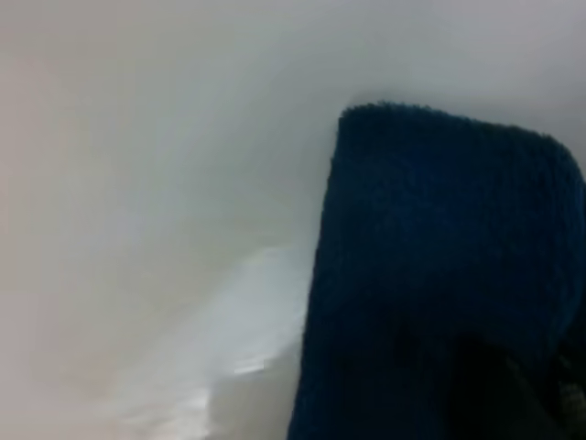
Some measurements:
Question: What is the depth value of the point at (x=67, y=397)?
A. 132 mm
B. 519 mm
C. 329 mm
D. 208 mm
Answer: A

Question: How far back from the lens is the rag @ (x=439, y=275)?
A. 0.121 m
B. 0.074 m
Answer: A

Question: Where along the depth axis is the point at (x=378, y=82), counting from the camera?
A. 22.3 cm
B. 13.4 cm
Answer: B

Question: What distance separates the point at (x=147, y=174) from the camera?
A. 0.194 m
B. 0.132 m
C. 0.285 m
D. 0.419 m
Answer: B

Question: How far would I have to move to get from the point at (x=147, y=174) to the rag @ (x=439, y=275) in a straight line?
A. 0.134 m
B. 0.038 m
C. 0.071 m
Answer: C

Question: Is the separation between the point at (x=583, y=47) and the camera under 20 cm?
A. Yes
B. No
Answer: A

